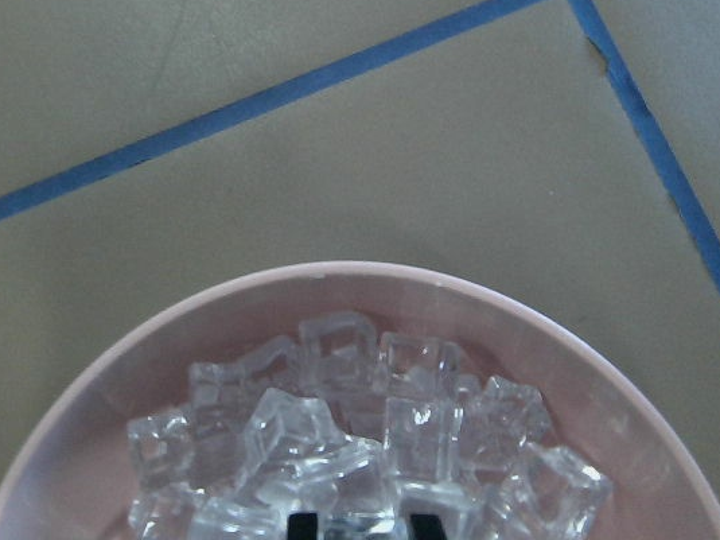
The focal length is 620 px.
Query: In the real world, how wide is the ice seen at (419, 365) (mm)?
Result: 25 mm
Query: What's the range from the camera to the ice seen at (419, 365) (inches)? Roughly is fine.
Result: 8 in
